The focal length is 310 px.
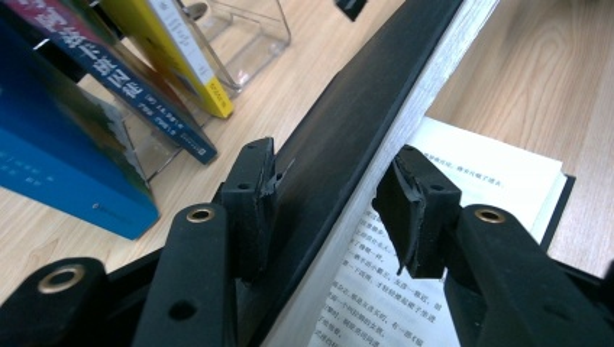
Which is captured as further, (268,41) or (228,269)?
(268,41)

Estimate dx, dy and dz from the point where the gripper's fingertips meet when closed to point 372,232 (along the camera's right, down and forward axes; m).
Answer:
(0.031, 0.030, 0.081)

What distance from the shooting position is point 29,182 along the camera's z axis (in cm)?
17.3

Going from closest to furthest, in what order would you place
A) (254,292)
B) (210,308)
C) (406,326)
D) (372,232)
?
(210,308)
(254,292)
(406,326)
(372,232)

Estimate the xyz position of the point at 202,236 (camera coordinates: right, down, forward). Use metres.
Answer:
(-0.022, 0.013, 0.066)

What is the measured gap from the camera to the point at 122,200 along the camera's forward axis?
0.217 m

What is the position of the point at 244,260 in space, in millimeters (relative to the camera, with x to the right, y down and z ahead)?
(-16, 23, 83)

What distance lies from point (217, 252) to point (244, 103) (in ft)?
0.817

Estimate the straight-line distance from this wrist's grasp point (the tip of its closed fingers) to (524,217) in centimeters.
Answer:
13.2

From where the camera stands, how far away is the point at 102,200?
8.12 inches

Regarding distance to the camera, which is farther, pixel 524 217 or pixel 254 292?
pixel 524 217

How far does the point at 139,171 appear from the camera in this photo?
275 mm

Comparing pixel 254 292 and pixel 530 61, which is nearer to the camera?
pixel 254 292

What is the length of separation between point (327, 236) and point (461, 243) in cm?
3.1

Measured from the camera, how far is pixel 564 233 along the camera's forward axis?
0.556 feet

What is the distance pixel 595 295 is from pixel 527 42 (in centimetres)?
24.9

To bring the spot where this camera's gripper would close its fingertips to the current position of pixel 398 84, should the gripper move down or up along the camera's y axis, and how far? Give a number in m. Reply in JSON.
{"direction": "up", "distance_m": 0.033}

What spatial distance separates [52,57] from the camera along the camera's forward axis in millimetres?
295

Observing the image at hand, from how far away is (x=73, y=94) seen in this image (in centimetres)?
27.3

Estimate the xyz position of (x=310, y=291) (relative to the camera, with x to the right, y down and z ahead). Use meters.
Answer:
(0.001, 0.030, 0.080)

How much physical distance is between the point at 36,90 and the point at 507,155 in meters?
0.320

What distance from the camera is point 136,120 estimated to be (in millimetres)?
325

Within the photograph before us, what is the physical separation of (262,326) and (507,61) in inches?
10.32

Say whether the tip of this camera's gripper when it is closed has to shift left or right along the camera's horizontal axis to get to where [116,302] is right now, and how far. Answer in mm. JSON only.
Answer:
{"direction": "left", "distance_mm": 49}

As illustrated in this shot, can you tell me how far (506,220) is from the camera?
69mm

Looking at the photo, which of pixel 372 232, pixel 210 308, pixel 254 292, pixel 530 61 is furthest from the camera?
pixel 530 61
